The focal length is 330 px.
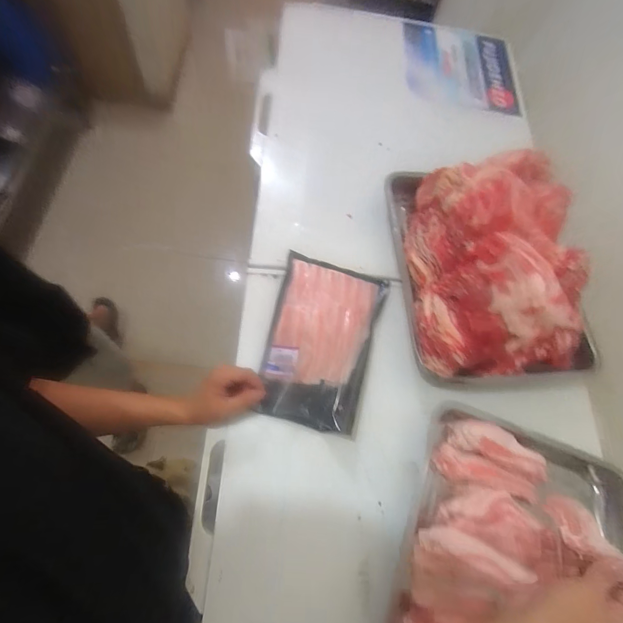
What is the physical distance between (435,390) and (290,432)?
261 millimetres

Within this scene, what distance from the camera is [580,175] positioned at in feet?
2.80

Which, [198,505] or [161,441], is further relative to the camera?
[161,441]

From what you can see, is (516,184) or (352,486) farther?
(516,184)

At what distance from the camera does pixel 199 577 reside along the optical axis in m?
0.44

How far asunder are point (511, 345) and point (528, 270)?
11.1 centimetres

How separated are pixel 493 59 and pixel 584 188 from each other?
0.43 m

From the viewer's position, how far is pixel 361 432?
531 millimetres

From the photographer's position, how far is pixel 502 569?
42.3 cm

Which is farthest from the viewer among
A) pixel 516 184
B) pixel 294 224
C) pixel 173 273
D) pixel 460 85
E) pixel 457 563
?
pixel 173 273

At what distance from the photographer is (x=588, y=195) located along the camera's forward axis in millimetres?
859

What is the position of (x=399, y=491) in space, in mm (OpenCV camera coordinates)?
(137, 281, 495)

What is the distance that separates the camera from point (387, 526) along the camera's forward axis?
1.558ft

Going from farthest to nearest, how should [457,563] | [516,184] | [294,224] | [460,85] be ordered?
1. [460,85]
2. [294,224]
3. [516,184]
4. [457,563]

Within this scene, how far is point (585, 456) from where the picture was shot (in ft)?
1.70

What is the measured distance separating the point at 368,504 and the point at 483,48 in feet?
3.99

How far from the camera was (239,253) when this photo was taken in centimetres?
172.6

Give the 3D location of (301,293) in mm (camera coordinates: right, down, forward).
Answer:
(-18, -31, 591)

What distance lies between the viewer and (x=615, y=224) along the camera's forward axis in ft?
2.73

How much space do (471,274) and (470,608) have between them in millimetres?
483

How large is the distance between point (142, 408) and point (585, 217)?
3.606 feet

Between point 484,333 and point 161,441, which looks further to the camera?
point 161,441

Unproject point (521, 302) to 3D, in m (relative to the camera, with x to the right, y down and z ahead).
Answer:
(0.288, -0.011, 0.460)
